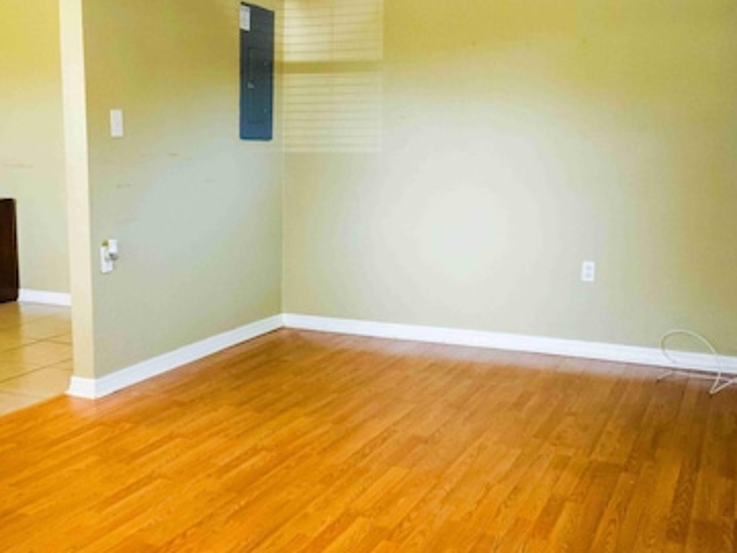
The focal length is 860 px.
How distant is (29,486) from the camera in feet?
9.43

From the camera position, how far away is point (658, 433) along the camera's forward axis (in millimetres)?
3559

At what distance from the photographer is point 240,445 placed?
331 cm

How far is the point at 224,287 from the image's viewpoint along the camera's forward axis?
4.82 meters

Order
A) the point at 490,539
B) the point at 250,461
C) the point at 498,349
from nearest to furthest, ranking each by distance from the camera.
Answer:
1. the point at 490,539
2. the point at 250,461
3. the point at 498,349

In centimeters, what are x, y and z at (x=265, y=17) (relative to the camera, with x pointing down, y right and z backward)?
(-150, -60, -497)

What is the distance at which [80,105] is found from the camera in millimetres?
3712

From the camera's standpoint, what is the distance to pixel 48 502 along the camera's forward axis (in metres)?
2.75

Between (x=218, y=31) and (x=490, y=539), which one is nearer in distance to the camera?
(x=490, y=539)

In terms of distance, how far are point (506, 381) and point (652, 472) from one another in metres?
1.21

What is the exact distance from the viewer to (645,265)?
4.57m

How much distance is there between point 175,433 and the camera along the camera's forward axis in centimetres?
343

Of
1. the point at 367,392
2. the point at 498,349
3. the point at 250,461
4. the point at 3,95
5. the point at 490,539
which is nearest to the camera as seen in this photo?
the point at 490,539

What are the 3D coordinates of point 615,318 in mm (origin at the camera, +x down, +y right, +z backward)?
(228, 1330, -4675)

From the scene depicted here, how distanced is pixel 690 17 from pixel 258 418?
2.89 meters

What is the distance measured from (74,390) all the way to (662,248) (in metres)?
3.02

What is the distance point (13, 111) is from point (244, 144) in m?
2.13

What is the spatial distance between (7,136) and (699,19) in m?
4.55

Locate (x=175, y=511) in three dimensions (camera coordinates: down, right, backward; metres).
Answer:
(0.75, -0.62, -2.71)

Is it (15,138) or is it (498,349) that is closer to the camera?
(498,349)

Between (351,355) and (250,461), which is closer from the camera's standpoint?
(250,461)

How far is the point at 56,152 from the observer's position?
592 centimetres

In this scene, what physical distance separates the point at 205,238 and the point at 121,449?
163 cm
